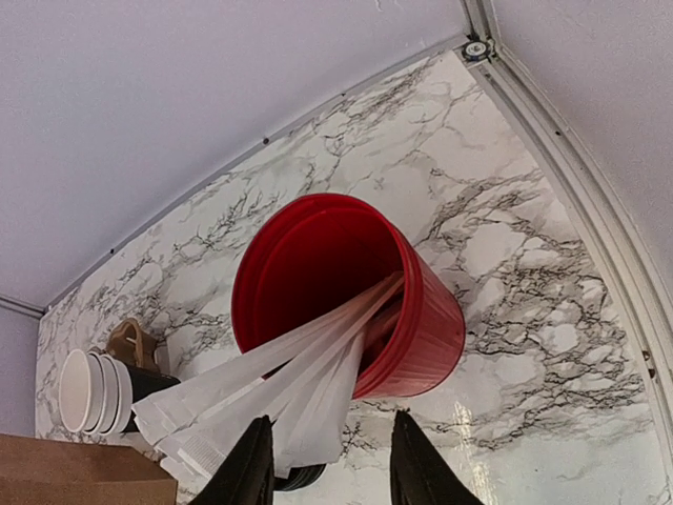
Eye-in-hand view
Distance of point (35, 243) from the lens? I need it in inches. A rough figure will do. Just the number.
23
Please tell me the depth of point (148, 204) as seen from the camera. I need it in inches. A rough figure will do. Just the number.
23
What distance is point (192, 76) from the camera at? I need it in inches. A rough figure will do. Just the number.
16
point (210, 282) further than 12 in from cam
yes
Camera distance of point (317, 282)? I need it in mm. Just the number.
249
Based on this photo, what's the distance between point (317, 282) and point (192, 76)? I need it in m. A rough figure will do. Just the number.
0.33
